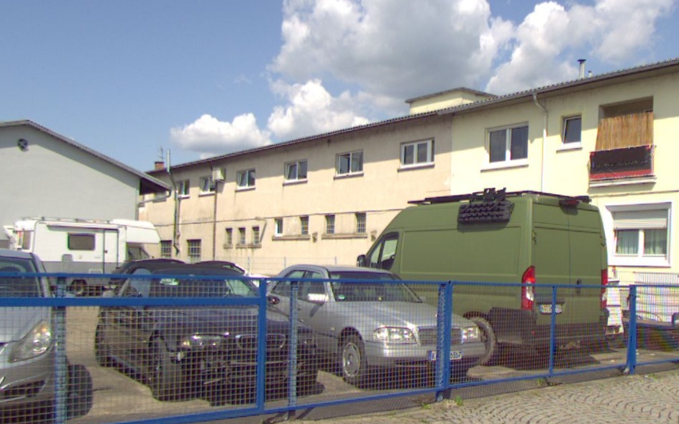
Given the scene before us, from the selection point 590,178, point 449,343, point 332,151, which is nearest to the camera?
point 449,343

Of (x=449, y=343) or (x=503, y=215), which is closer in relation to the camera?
(x=449, y=343)

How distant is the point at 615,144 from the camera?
838 inches

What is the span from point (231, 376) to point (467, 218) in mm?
5164

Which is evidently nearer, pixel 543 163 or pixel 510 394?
pixel 510 394

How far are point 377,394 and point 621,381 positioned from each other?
362 cm

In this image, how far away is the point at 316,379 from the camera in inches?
307

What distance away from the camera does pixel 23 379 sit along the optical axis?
5661 millimetres

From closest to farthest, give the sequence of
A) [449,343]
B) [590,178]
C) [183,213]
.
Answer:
[449,343] < [590,178] < [183,213]

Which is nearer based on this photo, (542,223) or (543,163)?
(542,223)

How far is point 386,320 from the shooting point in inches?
315

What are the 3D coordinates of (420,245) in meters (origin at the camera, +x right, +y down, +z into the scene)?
(1.36, 0.54, 11.88)

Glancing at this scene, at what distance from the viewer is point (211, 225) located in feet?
135

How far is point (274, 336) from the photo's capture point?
6.94m

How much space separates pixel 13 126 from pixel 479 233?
89.5ft

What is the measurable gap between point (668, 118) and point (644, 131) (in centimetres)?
71

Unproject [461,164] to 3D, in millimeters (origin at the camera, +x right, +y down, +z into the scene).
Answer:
(4532, -1649, 26412)

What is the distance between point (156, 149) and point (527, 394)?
5426cm

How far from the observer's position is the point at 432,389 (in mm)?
7410

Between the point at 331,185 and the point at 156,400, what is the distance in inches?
1010

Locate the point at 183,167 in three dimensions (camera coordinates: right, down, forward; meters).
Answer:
(-9.47, -2.59, 44.49)

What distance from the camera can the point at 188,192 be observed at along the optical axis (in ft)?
143

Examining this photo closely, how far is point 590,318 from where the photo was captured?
30.3 feet
